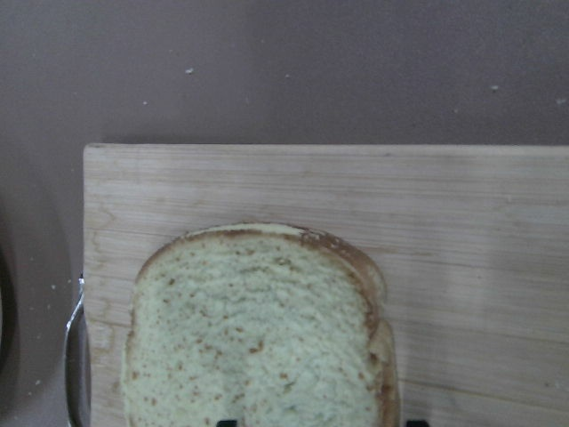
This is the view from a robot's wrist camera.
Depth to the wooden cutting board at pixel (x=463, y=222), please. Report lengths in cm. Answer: 14.4 cm.
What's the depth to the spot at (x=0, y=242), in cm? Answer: 24.7 cm.
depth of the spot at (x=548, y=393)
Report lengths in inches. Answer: 5.5 in.
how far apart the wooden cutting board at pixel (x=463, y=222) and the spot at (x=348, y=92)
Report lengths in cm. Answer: 7.1 cm.
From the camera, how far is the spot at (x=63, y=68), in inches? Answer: 8.8 in.
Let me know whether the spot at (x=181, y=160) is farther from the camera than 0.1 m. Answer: Yep.
